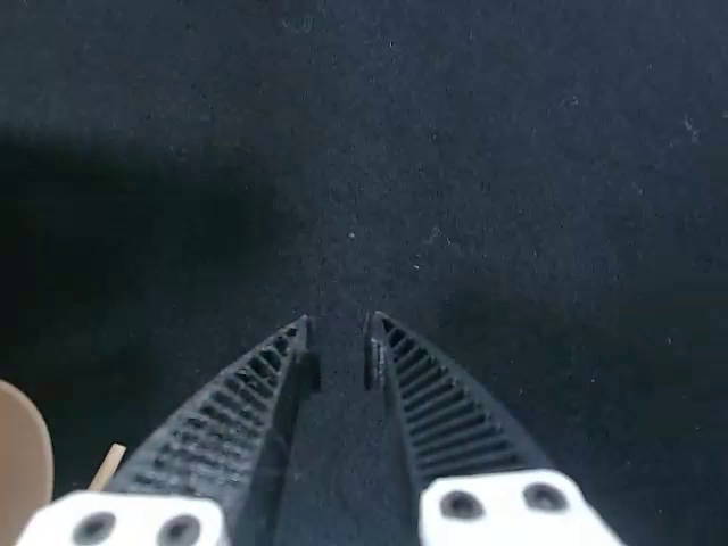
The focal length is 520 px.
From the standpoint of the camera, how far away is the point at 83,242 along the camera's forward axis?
0.679 feet

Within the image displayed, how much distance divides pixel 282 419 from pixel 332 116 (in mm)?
145

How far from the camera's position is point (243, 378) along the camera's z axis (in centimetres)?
10.9

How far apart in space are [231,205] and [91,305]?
0.065m

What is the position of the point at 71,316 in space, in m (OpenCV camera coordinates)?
(-0.109, 0.019, 0.198)

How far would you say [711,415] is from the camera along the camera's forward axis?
0.170 meters

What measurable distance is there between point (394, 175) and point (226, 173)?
2.70 inches

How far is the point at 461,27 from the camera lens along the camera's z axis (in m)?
0.223

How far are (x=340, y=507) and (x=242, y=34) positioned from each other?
0.650ft

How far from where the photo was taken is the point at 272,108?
0.721 ft

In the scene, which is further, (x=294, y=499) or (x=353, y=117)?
(x=353, y=117)

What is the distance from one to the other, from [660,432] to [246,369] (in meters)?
0.140

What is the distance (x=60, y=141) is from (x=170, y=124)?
1.88 inches

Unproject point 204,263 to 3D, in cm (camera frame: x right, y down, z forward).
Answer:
(-5.9, -0.1, 20.1)

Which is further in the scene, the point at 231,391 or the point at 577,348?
the point at 577,348

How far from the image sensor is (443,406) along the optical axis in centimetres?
10.3

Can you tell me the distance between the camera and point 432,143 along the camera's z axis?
20.9cm

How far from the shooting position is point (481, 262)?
0.631ft

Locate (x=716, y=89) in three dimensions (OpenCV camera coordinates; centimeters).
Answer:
(14.3, -7.0, 20.5)

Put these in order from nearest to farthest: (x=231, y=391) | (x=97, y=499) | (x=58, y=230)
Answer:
1. (x=97, y=499)
2. (x=231, y=391)
3. (x=58, y=230)

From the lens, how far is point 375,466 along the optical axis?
0.568 ft

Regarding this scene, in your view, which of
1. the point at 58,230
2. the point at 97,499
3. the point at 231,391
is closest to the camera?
the point at 97,499

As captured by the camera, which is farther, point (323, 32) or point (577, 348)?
point (323, 32)
